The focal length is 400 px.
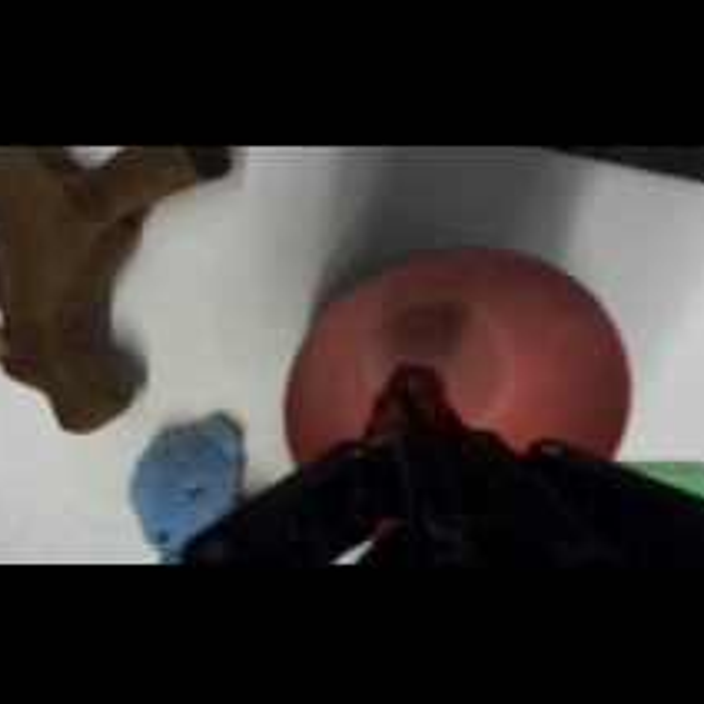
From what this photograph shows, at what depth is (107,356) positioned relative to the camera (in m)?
0.233

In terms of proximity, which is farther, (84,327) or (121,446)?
(121,446)

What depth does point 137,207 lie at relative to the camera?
20.0 cm

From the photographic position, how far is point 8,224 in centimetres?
18.8

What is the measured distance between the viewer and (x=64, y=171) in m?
0.194

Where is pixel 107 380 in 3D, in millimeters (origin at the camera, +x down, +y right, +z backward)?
(16, -137, -227)

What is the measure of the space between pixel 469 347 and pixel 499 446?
0.467 feet

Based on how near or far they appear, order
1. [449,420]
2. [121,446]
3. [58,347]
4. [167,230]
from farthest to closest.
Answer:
[121,446]
[167,230]
[58,347]
[449,420]

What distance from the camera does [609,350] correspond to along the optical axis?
200 millimetres

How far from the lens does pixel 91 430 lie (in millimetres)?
227

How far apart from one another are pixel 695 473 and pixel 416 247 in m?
0.247

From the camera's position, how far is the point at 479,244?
23.2cm

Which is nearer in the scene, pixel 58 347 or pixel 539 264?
pixel 539 264

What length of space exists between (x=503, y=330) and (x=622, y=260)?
0.077m

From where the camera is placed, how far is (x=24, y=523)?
11.90 inches

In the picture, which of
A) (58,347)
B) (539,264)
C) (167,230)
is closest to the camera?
(539,264)

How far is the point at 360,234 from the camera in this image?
9.15 inches

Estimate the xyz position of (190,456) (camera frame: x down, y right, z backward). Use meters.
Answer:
(0.065, -0.099, -0.247)

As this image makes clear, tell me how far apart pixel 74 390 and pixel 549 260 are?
275 millimetres

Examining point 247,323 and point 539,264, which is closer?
point 539,264

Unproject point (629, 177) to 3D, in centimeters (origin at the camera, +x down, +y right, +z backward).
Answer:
(-9.5, 15.1, -21.9)

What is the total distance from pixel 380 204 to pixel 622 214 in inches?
5.35

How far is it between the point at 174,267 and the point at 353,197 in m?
0.114
